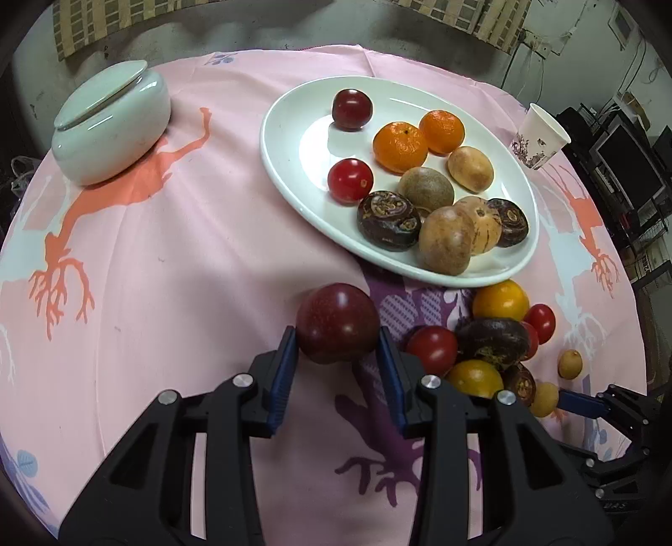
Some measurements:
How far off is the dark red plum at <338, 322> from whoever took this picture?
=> ~107 millimeters
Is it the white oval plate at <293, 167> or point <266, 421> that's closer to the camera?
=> Point <266, 421>
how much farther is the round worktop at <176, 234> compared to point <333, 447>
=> ~33 millimeters
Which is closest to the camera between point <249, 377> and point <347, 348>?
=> Point <249, 377>
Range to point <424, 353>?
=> ~126 millimeters
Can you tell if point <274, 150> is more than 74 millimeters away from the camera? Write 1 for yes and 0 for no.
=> 1
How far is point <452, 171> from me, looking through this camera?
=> ~207 millimeters
